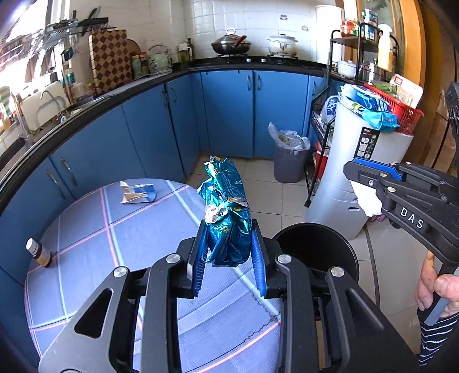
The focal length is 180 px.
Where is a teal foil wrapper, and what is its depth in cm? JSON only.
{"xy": [228, 220], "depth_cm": 10.5}
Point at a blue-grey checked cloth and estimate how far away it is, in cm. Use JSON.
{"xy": [228, 328], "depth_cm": 17.6}
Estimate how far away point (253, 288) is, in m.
0.219
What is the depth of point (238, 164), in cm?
146.2
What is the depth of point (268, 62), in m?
1.059
